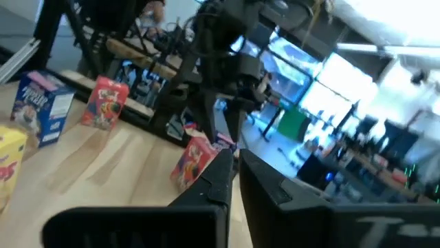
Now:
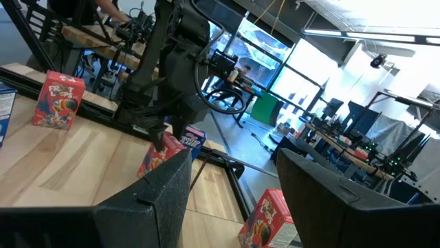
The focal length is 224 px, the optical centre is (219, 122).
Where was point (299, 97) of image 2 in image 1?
[329, 114]
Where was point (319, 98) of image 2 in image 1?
[351, 115]
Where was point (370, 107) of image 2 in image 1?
[410, 125]
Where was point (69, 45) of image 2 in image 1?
[111, 56]
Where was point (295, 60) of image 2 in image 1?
[325, 76]
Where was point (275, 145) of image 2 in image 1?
[302, 162]
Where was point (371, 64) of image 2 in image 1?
[411, 79]
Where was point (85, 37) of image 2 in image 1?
[126, 49]
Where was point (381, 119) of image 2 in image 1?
[424, 139]
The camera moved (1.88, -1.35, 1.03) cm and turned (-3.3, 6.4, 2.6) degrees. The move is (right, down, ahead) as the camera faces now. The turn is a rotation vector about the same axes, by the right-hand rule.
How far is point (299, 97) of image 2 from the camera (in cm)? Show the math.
In image 1: (329, 114)
Lens distortion: small
Without the rotation = (329, 114) rotated by (3.3, -6.4, -2.6) degrees = (299, 97)
Parallax in x = 299 - 299 = 0 px, too small to triangulate
Depth: about 504.9 cm
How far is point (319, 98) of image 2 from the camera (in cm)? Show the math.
In image 1: (351, 115)
Lens distortion: small
Without the rotation = (351, 115) rotated by (3.3, -6.4, -2.6) degrees = (319, 98)
Parallax in x = 319 - 319 = 0 px, too small to triangulate
Depth: about 496.9 cm
